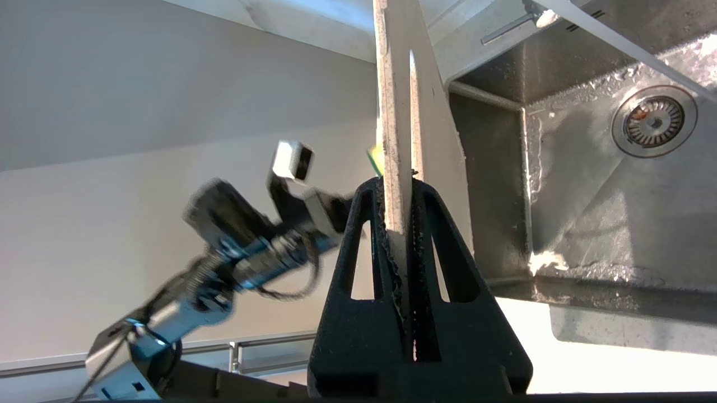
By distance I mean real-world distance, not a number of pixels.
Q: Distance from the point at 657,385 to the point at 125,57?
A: 82.6 cm
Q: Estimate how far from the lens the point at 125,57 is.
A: 58.0 cm
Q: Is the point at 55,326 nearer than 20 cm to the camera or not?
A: no
